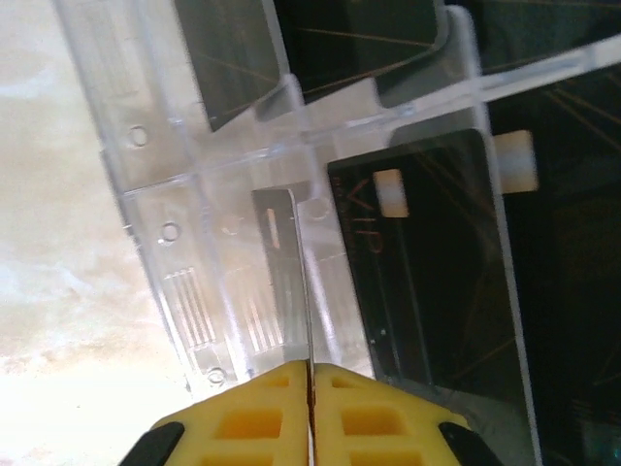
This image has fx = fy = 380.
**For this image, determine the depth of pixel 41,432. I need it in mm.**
144

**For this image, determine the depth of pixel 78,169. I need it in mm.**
136

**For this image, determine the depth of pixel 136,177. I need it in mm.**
141

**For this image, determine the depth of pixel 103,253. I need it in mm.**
141

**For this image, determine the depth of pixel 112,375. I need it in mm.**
148

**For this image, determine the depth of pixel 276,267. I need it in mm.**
151

